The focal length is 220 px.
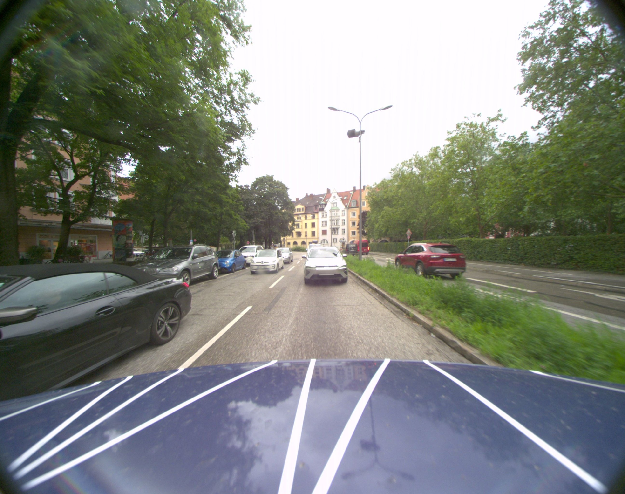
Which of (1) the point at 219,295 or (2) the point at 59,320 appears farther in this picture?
(1) the point at 219,295

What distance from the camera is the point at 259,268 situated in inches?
494

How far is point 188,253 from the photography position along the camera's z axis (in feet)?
30.7

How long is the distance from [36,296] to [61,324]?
1.20 ft

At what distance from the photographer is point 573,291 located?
834cm

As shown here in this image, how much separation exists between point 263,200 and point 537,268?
129 feet

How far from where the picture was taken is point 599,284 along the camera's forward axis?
8570 millimetres

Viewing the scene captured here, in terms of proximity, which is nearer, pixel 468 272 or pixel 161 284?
pixel 161 284

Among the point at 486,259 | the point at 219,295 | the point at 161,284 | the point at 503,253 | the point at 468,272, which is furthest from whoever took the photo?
the point at 486,259

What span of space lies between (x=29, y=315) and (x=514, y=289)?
12.1 metres

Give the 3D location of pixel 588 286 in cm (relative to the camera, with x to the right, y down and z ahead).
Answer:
(1055, 141, 842)

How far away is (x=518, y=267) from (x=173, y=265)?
19.7 meters

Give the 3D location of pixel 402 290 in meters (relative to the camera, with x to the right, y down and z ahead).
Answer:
(2.73, 1.26, 6.76)

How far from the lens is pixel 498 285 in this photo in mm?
9213

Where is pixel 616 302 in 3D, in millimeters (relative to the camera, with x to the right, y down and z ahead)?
(8928, 1572, 6469)

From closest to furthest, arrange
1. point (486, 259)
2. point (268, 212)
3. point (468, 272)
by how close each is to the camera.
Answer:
point (468, 272) → point (486, 259) → point (268, 212)

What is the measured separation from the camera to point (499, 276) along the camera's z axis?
11908 millimetres

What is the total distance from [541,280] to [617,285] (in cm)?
203

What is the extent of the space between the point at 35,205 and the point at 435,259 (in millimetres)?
26920

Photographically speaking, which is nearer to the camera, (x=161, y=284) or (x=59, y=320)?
(x=59, y=320)

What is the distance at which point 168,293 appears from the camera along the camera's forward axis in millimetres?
3866

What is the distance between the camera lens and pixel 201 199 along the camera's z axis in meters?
18.9

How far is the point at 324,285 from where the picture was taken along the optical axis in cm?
911
